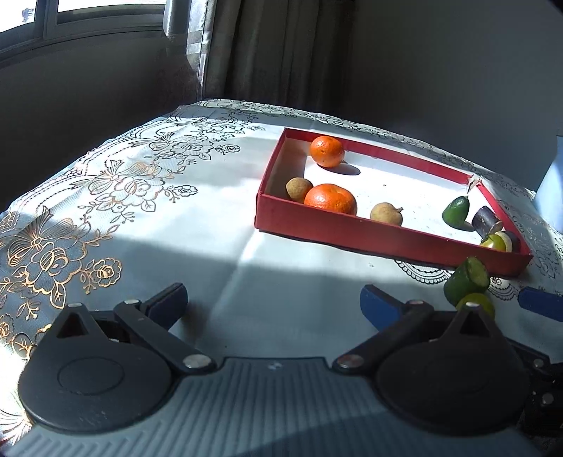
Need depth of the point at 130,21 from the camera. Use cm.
about 49.2 cm

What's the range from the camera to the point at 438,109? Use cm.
about 102.7 cm

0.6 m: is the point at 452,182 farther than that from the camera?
no

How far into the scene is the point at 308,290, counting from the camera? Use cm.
about 17.6 cm

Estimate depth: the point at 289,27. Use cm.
about 70.7 cm

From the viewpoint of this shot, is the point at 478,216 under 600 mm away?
yes

